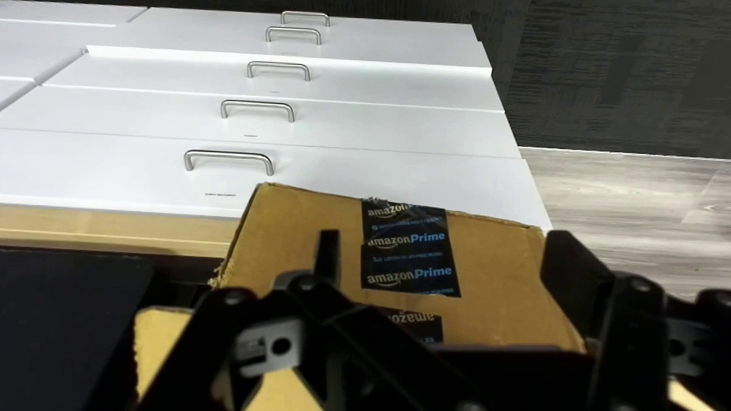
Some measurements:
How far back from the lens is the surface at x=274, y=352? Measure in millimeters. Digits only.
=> 115
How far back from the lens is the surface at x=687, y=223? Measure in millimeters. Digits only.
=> 1537
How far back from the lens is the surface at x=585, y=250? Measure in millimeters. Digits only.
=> 142
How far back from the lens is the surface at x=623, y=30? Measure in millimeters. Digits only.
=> 1139
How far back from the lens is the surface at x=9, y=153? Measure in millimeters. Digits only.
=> 568
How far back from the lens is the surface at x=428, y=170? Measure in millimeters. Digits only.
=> 569
